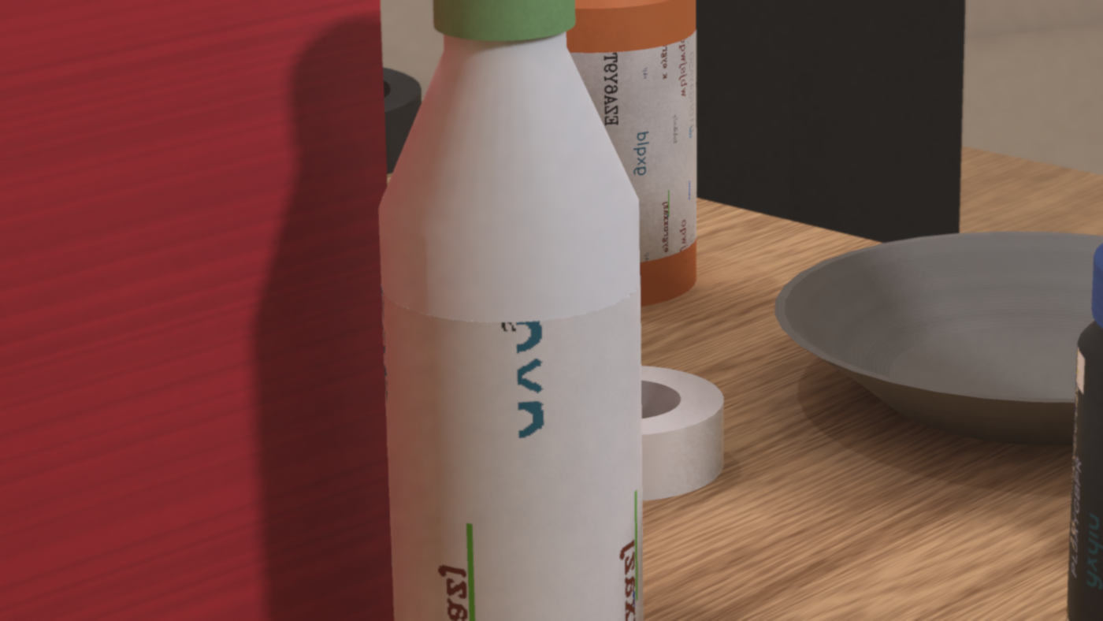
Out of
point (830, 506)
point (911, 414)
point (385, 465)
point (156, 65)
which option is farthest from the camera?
point (911, 414)

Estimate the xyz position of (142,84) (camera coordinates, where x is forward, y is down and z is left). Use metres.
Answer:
(0.617, -0.047, 0.086)

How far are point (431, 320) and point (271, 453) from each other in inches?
2.59

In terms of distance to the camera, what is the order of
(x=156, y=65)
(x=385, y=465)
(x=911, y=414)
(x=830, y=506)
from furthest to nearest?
(x=911, y=414)
(x=830, y=506)
(x=385, y=465)
(x=156, y=65)

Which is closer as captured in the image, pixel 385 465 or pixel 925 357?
pixel 385 465

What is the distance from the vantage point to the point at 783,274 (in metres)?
0.974

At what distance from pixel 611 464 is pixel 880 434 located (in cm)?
21.5

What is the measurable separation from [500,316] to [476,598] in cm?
6.5

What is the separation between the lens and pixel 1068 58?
4892 millimetres

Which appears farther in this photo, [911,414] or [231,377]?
[911,414]

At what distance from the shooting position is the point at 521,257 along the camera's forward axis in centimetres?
61.0

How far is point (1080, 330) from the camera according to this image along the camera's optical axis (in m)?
0.903

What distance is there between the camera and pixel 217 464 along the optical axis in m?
0.654

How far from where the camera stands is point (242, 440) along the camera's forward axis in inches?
25.87

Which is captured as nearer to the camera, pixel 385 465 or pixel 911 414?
pixel 385 465

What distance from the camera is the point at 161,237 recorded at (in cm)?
62.9

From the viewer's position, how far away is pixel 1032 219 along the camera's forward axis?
9.438 ft

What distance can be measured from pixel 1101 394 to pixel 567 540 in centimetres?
12.5

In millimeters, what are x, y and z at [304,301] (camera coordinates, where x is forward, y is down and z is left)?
(660, -2, 55)

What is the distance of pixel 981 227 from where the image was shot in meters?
2.855

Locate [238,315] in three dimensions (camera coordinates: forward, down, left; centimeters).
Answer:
(64.8, 0.1, 6.9)

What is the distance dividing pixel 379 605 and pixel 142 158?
5.31 inches

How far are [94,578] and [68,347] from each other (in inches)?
2.11
